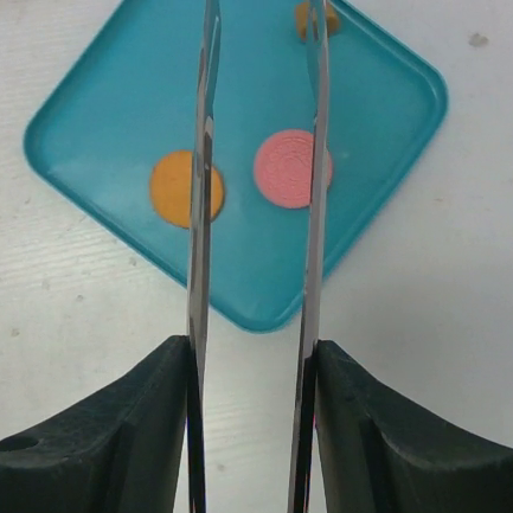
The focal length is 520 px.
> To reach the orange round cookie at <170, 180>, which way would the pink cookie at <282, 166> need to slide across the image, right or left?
left
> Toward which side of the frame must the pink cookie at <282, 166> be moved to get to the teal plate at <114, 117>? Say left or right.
left
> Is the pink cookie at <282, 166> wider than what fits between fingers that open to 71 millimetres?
no
